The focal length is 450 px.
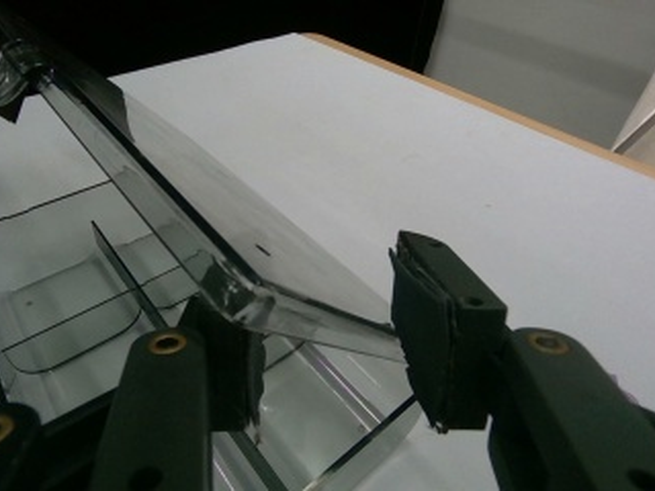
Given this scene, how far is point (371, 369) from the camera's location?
0.679ft

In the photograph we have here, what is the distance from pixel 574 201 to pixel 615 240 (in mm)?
42

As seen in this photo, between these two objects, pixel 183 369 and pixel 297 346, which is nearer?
pixel 183 369

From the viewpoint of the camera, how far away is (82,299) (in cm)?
22.2

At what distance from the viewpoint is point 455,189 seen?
32.3 cm

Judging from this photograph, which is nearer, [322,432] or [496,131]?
[322,432]

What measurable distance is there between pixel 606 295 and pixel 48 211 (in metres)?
0.30

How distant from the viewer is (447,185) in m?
0.33

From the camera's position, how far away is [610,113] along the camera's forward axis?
4.891 ft

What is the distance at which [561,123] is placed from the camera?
1.59 m

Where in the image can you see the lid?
[207,240]

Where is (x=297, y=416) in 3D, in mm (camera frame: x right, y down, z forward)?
(-13, 72, 187)

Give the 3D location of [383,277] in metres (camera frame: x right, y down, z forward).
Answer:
(0.031, 0.018, 0.253)

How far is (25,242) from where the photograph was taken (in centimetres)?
21.1

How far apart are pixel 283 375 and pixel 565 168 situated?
28.2cm

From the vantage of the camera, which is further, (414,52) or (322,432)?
(414,52)

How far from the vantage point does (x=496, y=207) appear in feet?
1.02

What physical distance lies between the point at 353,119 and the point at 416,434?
27.7 cm
